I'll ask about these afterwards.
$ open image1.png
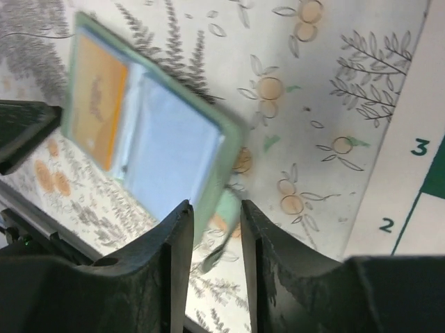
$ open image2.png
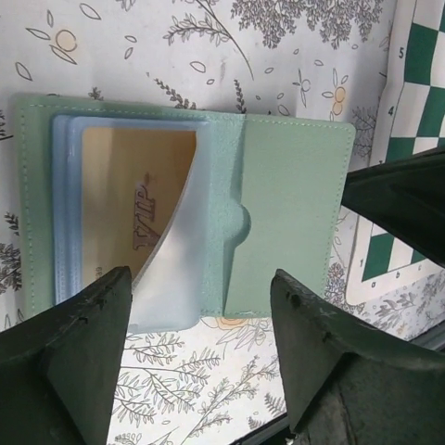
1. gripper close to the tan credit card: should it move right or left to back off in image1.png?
Right
